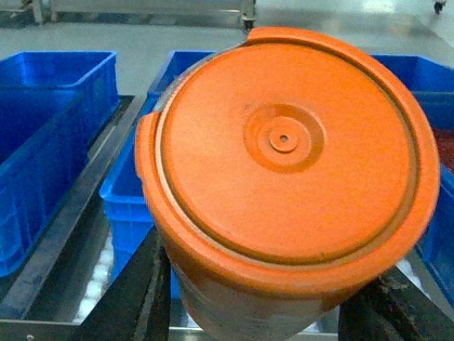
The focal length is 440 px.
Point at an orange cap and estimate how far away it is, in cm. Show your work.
Location: (289, 164)
Edge pixels: (195, 70), (389, 266)
Apparent size = √((389 − 195)² + (266 − 70)²) = 276 px
Actual size ≈ 4.1 cm
Distance from the camera = focal length × actual size ÷ apparent size = 440 × 4.1 ÷ 276 = 6.5 cm
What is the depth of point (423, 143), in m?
0.07
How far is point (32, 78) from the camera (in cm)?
137.0
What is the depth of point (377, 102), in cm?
6.9
